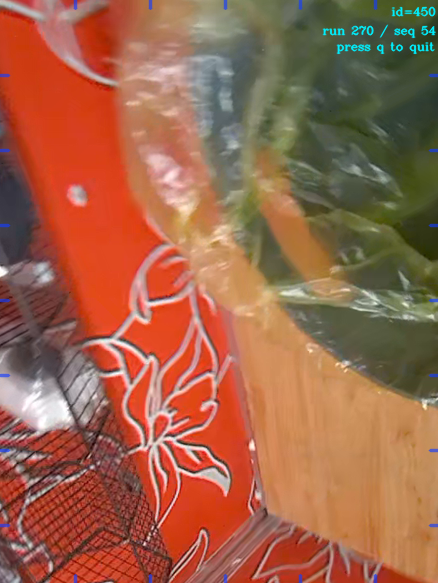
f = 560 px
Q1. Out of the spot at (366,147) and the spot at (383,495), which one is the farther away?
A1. The spot at (383,495), it's more distant.

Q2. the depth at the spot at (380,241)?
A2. Maybe 29.6 cm.

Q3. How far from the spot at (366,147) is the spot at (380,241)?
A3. 5.4 cm or so.

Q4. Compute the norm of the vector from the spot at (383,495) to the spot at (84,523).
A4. Best guess: 37.9 cm.

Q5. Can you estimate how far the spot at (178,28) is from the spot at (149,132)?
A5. Close to 4.1 cm.

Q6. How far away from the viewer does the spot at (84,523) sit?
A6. Around 65.4 cm.

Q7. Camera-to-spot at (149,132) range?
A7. About 27.1 cm.

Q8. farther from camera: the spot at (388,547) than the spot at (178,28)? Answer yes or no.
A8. yes

